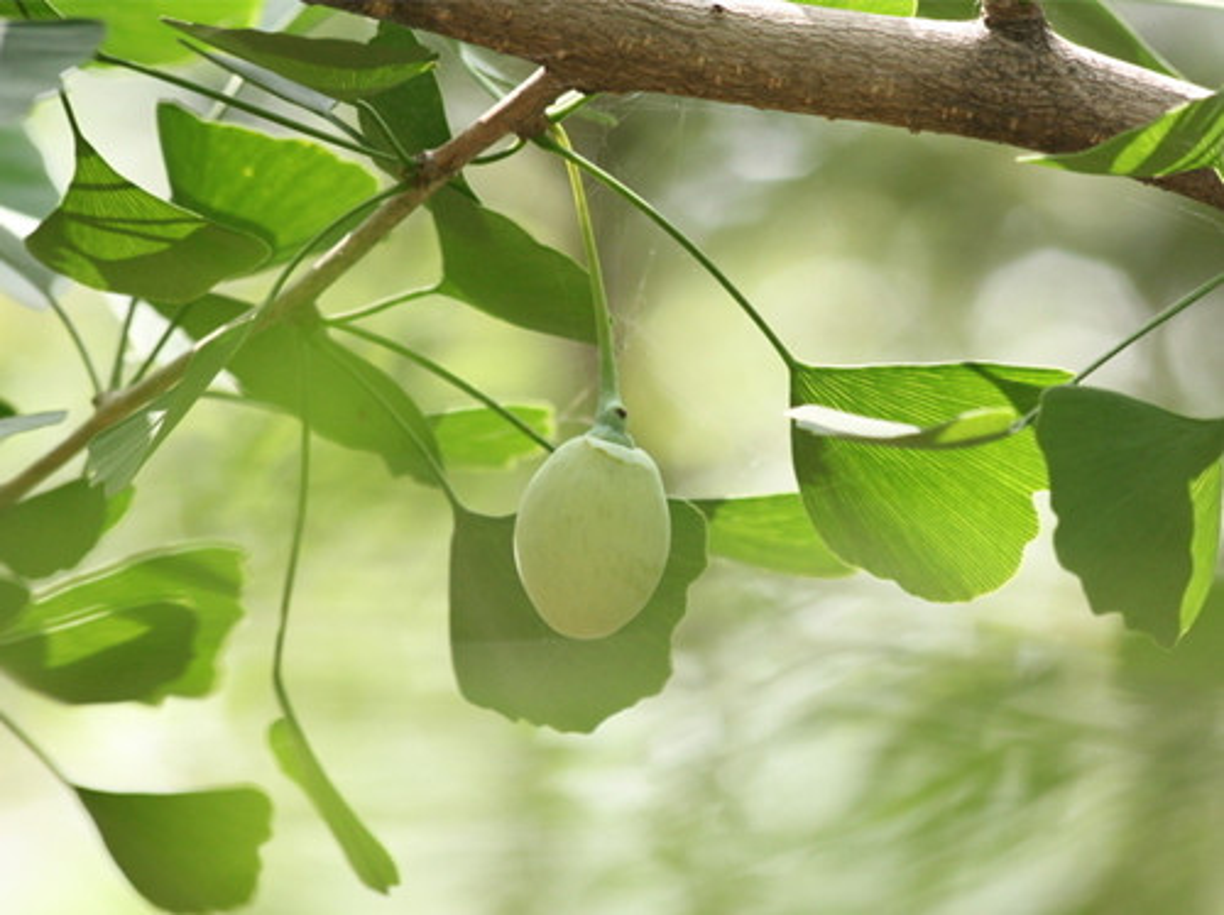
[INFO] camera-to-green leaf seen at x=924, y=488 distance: 31 cm
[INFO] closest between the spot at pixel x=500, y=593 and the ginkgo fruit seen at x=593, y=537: the ginkgo fruit seen at x=593, y=537
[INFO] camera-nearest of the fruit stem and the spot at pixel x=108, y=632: the fruit stem
